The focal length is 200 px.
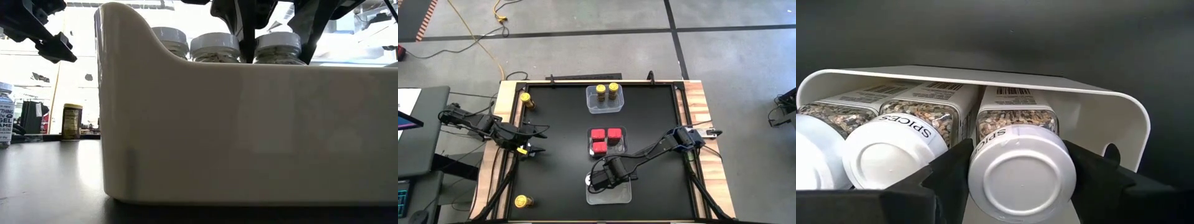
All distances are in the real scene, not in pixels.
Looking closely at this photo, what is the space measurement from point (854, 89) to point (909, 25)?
3.04 inches

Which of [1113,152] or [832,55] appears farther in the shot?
[832,55]

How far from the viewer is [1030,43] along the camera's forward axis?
7.14 inches

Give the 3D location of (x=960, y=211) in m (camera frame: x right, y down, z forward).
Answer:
(-0.015, 0.040, 0.083)

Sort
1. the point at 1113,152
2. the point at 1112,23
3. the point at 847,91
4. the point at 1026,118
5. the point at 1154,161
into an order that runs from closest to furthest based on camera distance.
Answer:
the point at 1026,118 → the point at 847,91 → the point at 1113,152 → the point at 1112,23 → the point at 1154,161

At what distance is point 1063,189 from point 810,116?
0.120 meters

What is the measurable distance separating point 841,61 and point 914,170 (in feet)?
0.534

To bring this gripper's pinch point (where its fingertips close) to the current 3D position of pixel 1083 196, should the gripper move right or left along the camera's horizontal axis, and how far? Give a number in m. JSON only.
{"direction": "right", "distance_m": 0.024}

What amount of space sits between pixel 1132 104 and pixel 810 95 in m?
0.187

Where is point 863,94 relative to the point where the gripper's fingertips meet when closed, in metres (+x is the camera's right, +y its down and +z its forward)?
(-0.092, -0.031, 0.013)

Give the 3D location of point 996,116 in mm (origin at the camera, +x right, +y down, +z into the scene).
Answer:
(-1, 1, 102)

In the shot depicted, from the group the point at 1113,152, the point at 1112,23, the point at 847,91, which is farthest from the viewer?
the point at 1112,23

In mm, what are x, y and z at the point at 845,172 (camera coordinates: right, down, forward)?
(-73, 28, 96)

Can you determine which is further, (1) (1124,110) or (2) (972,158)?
(1) (1124,110)

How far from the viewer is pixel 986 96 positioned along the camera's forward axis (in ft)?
0.422

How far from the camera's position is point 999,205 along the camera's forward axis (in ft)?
0.270

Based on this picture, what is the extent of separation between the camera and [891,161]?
3.55 inches

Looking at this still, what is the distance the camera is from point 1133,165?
13.3 centimetres

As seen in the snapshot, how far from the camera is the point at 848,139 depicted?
0.296 feet

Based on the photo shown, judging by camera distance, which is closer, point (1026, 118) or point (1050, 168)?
point (1050, 168)

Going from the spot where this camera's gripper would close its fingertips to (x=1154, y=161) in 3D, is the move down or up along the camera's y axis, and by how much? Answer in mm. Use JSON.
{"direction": "down", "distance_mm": 35}

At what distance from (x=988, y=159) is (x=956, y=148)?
0.064 ft

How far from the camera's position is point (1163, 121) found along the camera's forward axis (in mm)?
209

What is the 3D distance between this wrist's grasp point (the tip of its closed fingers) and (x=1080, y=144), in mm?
115

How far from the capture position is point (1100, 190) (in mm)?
69

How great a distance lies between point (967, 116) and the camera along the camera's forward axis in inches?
5.01

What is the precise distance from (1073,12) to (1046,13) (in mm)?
23
